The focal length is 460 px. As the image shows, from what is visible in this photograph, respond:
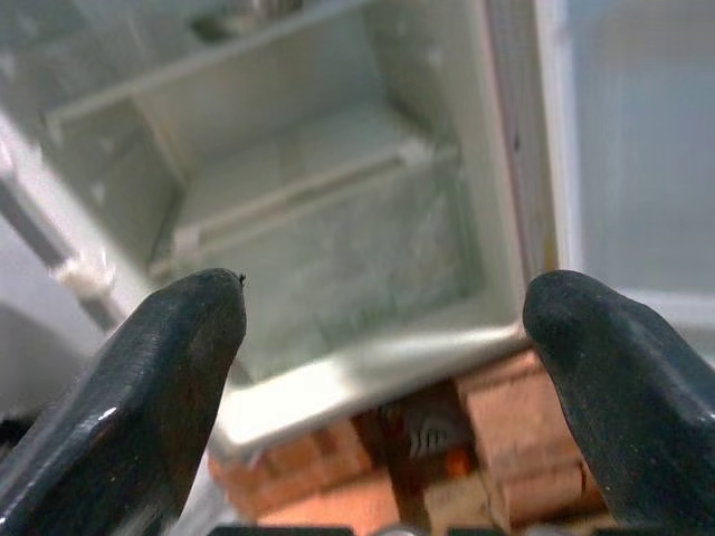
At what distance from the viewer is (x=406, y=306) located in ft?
2.112

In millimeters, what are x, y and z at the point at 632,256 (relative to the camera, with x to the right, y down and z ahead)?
(245, -11, 404)

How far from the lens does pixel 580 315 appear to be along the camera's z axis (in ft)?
0.265

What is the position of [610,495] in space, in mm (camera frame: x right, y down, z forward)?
(42, 38, 75)

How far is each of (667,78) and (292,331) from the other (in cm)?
48.9

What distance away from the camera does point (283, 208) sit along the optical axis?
52.1 cm

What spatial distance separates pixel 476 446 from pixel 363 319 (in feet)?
0.749

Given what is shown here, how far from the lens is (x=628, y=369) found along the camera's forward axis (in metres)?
0.068

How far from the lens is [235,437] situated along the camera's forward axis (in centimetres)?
58.2

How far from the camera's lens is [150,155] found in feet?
2.140

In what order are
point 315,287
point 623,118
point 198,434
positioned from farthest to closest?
point 315,287 → point 623,118 → point 198,434

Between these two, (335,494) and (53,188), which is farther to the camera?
(335,494)

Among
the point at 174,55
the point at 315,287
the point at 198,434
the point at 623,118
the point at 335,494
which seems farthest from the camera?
the point at 335,494

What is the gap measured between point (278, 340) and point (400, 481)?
1.012 ft

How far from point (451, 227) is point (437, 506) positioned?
424mm

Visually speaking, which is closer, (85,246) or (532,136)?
(532,136)

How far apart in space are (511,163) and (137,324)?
414 mm

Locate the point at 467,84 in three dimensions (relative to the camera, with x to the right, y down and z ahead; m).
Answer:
(0.104, -0.179, 0.437)

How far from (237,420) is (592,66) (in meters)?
0.553

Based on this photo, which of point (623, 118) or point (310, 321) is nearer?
point (623, 118)

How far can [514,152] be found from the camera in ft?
1.348

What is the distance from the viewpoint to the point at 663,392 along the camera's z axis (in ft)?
0.198

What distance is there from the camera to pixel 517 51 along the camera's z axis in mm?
333
